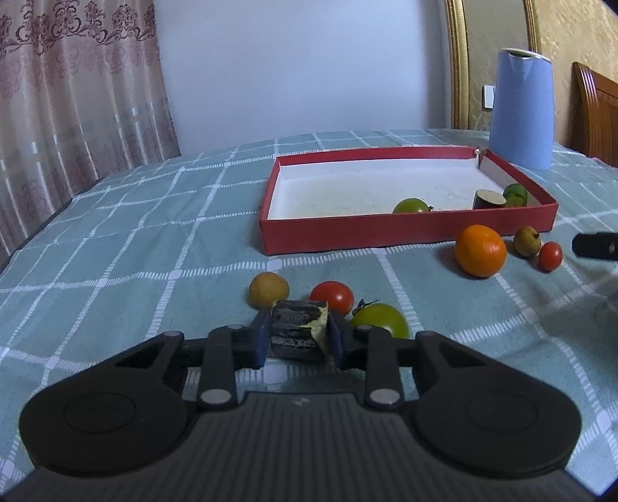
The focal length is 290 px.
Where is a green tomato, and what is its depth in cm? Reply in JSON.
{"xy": [385, 314], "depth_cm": 14.5}
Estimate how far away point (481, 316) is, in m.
0.163
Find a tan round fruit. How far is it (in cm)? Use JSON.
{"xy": [269, 290], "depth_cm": 18.5}
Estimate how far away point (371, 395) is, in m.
0.061
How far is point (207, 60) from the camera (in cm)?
100.1
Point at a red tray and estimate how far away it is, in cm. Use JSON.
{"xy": [406, 228], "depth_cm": 22.8}
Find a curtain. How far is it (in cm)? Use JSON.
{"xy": [77, 97], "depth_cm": 65.3}
